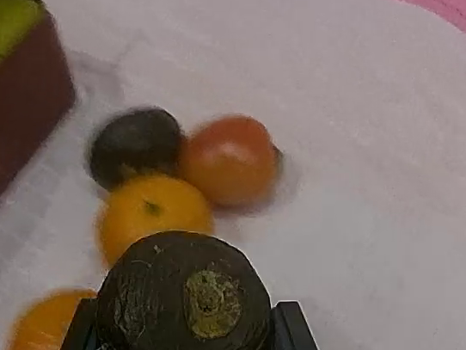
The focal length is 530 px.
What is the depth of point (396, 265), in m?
0.174
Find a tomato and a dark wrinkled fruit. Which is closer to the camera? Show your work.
Tomato: pixel (228, 158), depth ≈ 17.7 cm
Dark wrinkled fruit: pixel (182, 333), depth ≈ 9.9 cm
Depths: 9.9 < 17.7
Closer to the camera: dark wrinkled fruit
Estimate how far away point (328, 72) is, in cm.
22.9
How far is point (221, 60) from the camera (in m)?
0.239
